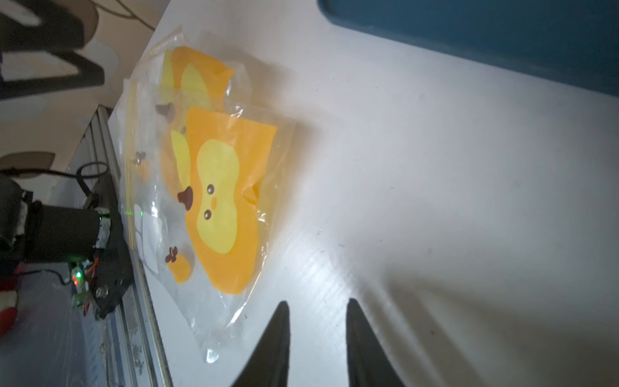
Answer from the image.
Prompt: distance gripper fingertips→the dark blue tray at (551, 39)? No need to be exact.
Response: around 16 cm

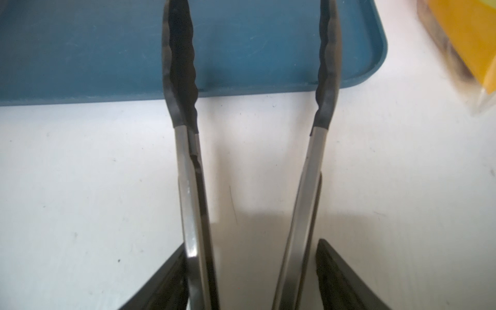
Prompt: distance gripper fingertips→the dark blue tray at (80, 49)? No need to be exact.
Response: around 22 cm

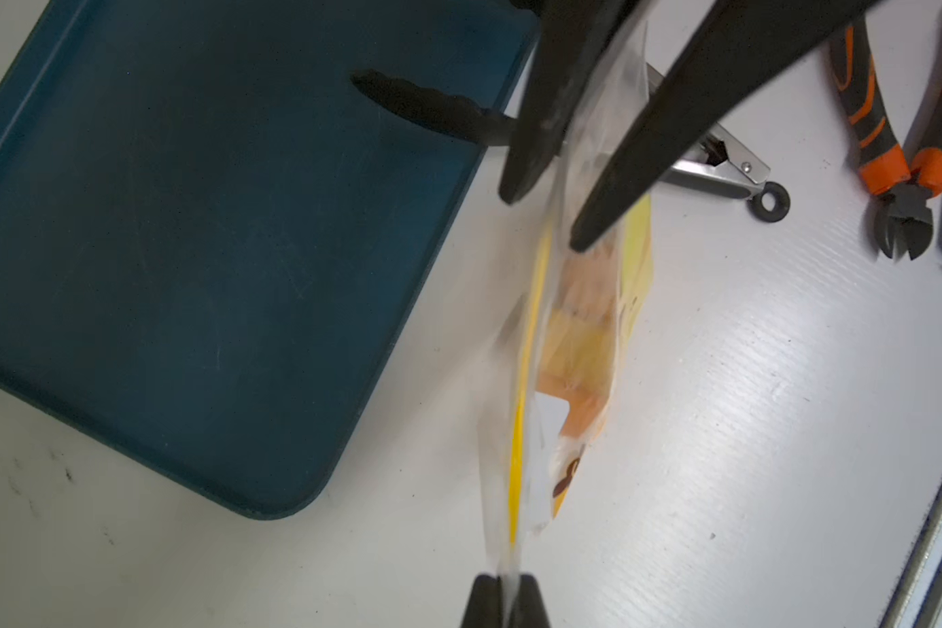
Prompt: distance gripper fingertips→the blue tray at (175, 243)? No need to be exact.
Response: around 27 cm

